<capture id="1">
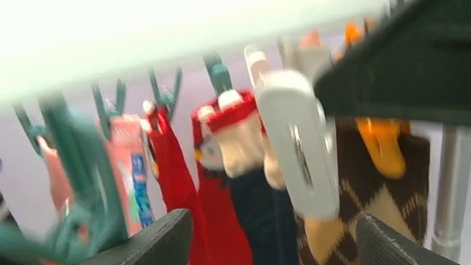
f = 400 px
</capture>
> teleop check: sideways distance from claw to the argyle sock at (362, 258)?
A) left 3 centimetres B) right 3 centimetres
B
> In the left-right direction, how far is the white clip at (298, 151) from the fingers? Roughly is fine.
right 1 centimetre
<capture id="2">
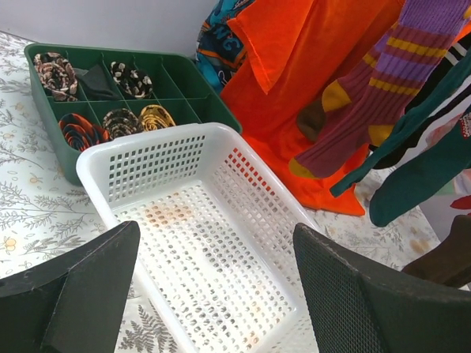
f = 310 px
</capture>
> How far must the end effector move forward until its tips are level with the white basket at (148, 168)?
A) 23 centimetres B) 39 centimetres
A
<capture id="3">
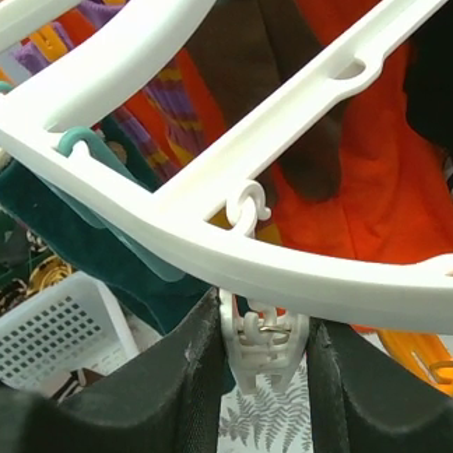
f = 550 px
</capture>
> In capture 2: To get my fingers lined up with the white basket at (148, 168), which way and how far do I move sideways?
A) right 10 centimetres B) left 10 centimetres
B
